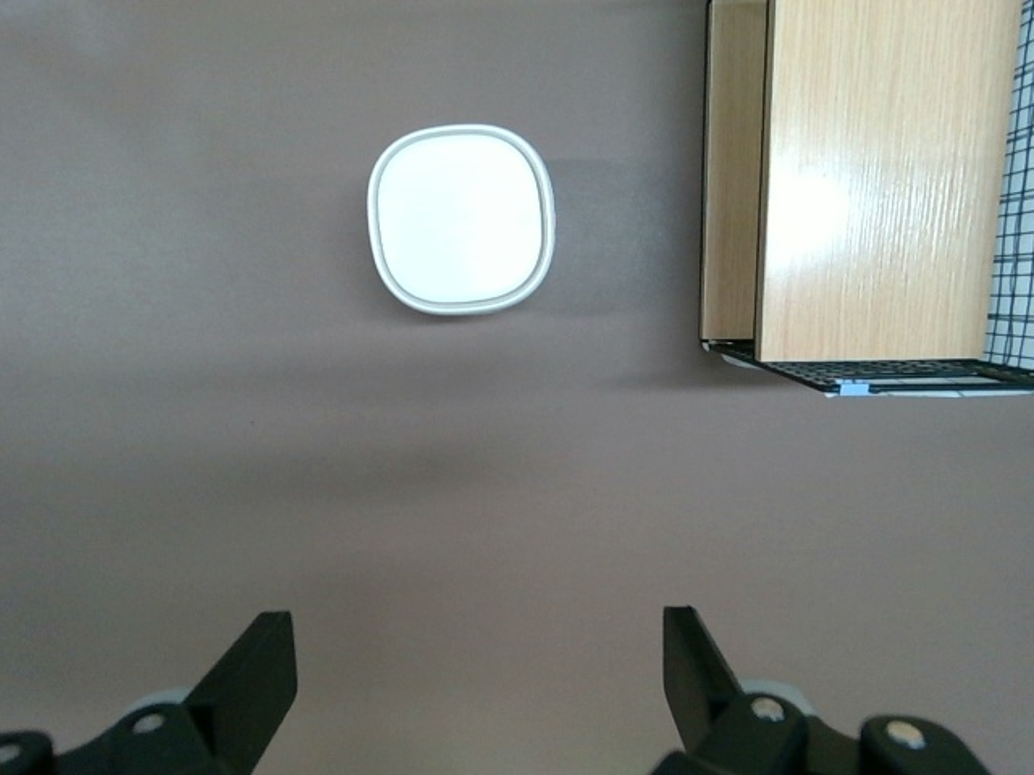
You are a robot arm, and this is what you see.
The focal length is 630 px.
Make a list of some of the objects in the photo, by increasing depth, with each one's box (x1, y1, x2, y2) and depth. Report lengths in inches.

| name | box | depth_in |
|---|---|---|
| light wooden board | [758, 0, 1019, 360] | 15.8 |
| white plastic lid | [368, 124, 554, 315] | 17.3 |
| light wooden board | [701, 0, 767, 339] | 20.6 |

